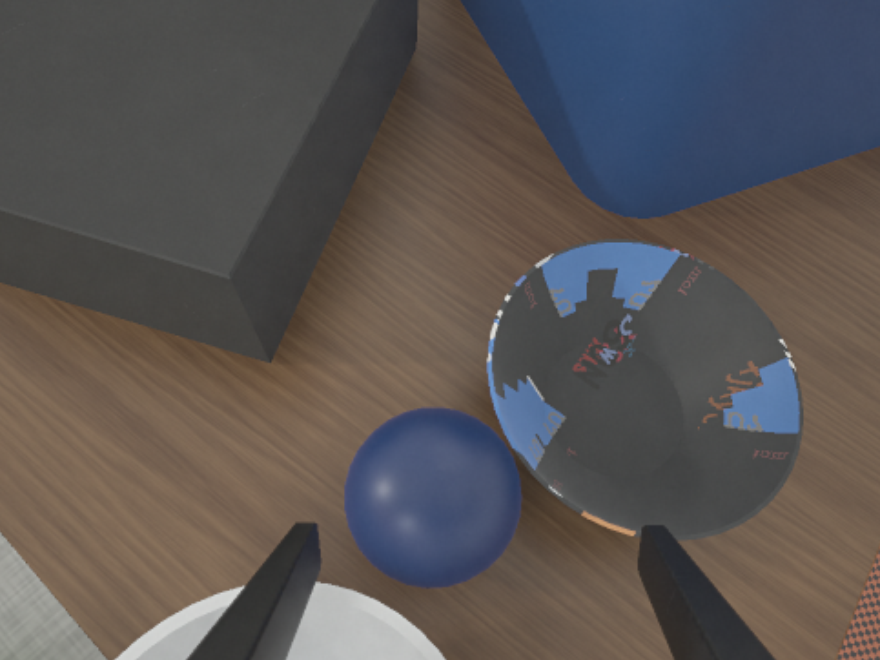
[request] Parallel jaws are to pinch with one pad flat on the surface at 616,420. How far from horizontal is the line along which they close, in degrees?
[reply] 90 deg.
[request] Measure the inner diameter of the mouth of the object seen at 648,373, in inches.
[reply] 4.4 inches.
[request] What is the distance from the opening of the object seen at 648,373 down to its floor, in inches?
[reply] 1.3 inches.
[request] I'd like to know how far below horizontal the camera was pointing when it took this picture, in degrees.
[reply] 62 deg.
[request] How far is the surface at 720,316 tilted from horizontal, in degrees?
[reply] 54 deg.
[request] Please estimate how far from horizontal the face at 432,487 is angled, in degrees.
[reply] 9 deg.
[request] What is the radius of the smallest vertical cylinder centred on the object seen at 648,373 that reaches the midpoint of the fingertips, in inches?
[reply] 3.6 inches.
